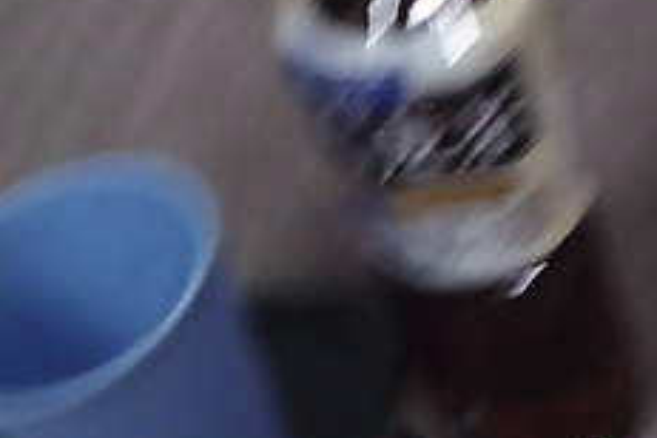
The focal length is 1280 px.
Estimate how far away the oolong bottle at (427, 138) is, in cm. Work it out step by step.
Real span ≈ 5.2 cm
Edge pixels: (333, 159), (567, 109)
Span in the image = √((567 - 333)² + (159 - 109)²) = 239 px
Depth = focal length × real span / span in the image = 1280 × 5.2 / 239 = 27.8 cm
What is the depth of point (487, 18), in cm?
24.9
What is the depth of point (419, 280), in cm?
30.7
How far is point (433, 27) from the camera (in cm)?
24.7
